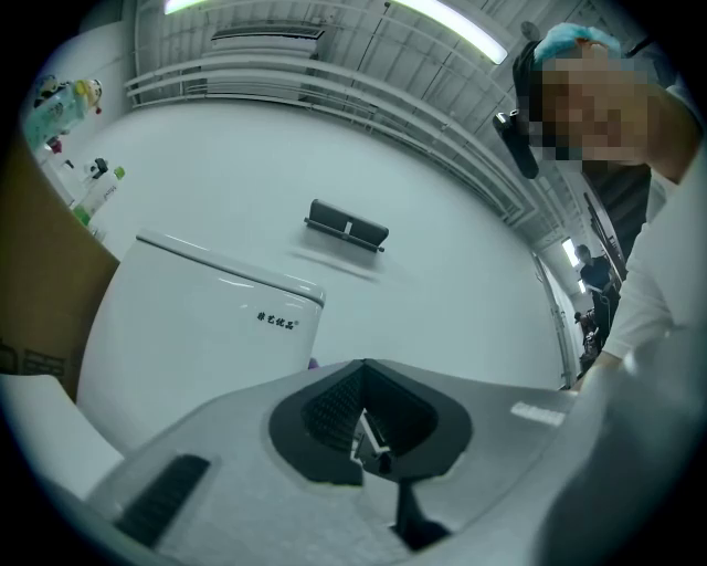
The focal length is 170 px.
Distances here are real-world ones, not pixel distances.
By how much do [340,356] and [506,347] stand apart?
940 mm

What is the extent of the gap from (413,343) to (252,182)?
2.984 ft

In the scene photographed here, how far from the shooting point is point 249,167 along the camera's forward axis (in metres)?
0.629

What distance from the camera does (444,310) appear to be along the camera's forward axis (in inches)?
25.71

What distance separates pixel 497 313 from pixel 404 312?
69.9 cm

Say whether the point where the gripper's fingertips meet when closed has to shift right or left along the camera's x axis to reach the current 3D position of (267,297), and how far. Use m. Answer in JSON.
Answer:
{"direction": "left", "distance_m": 0.123}

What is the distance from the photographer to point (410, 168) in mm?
1264

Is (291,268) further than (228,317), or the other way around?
(291,268)

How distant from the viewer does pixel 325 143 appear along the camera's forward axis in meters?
0.980

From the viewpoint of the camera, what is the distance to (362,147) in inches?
44.99

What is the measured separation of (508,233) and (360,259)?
2.231 meters

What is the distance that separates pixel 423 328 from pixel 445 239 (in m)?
0.600

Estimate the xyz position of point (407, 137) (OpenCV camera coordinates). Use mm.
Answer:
(486, -1429, 1368)

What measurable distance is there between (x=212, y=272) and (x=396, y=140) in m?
2.127

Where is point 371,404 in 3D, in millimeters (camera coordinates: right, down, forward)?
(8, 84, 94)

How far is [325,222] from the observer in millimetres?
577

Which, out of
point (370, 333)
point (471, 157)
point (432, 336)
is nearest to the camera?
point (370, 333)

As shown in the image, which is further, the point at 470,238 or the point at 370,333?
the point at 470,238

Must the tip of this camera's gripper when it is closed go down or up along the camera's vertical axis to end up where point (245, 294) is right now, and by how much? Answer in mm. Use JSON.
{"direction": "up", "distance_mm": 32}

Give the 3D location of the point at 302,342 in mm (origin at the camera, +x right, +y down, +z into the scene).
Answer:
(-69, 78, 189)

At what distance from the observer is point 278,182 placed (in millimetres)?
644

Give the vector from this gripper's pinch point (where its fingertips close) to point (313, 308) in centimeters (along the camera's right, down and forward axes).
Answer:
(-6.8, -1.2, 10.2)

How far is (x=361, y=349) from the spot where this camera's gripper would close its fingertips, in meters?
0.385

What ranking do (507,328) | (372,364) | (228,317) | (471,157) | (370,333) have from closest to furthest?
1. (372,364)
2. (228,317)
3. (370,333)
4. (507,328)
5. (471,157)

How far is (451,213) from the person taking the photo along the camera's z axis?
44.09 inches

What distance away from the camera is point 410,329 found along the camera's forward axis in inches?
21.70
